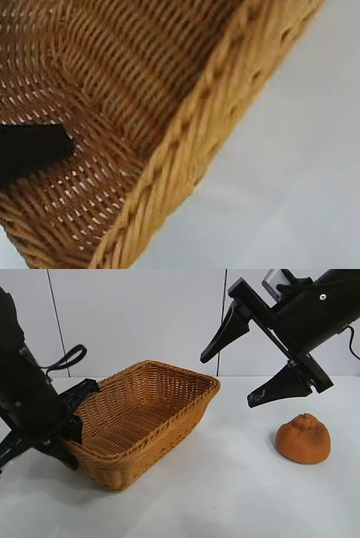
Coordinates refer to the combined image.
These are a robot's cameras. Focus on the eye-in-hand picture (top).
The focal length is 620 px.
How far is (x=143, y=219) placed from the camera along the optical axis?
24.9cm

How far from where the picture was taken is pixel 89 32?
0.37 meters

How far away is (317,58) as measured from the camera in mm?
274

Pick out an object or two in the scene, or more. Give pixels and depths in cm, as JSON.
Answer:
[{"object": "basket wall", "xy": [236, 72], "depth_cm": 21.2}]

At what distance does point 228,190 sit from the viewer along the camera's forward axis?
0.32 metres

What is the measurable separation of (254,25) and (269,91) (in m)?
0.09

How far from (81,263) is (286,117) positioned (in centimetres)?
11.6

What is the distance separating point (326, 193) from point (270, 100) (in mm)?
50

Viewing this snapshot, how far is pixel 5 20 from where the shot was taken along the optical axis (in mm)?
354

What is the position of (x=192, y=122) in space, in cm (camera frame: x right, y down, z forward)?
(0.4, -0.4, 22.4)

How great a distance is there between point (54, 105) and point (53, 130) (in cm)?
4.4

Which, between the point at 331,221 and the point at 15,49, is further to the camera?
the point at 15,49

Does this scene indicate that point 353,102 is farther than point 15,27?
No

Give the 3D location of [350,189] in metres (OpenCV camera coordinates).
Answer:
(0.074, 0.024, 0.273)

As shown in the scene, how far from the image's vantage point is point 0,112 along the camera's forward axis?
1.136ft

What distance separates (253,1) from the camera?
0.666 ft

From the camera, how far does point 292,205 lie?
29.5 centimetres
